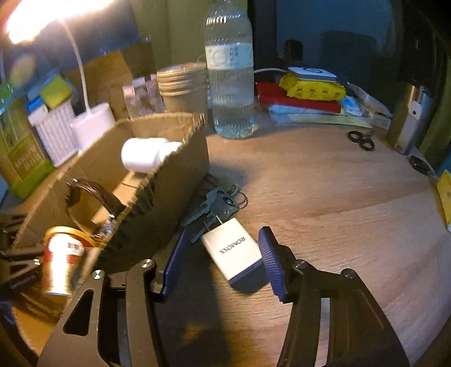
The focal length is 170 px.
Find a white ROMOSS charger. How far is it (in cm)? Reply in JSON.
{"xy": [234, 251], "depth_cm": 11.5}
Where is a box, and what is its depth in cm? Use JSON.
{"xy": [169, 175], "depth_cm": 12.3}
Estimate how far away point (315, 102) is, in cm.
28.4
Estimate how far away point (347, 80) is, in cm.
39.3
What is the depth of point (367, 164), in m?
0.20
